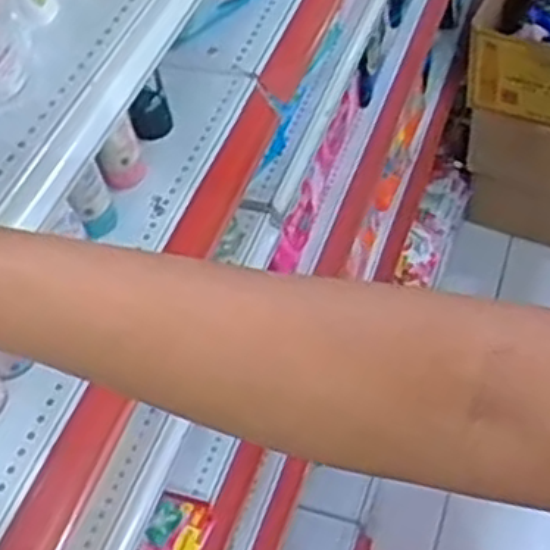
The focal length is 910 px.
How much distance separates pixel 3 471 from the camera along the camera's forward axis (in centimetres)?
59.6

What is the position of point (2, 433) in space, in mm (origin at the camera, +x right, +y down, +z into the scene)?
(-175, 101, 603)

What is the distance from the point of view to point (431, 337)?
345mm

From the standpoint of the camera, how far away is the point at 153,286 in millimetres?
347

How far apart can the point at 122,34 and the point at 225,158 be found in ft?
1.026

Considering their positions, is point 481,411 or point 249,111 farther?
point 249,111

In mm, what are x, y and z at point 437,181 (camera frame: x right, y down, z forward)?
(331, -190, 1826)

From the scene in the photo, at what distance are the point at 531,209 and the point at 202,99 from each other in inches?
48.14

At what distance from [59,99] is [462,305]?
331 mm

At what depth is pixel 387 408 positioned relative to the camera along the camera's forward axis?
34.7 centimetres

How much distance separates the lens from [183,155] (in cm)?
76.5

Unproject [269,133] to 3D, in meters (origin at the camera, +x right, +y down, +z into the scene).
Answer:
(-0.006, -0.152, 0.967)

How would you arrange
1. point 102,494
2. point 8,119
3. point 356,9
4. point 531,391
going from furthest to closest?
point 356,9 → point 102,494 → point 8,119 → point 531,391

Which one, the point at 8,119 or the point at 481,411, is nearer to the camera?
the point at 481,411

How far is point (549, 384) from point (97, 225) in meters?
0.442

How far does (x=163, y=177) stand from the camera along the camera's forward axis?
745 mm

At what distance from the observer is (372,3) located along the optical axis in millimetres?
1254

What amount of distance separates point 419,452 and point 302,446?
46 mm

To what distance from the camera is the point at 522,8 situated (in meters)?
1.679

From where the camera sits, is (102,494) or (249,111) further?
(249,111)

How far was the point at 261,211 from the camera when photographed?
0.958 metres

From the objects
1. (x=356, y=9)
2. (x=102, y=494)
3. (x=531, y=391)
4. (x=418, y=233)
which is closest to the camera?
(x=531, y=391)

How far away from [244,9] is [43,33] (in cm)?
28.4
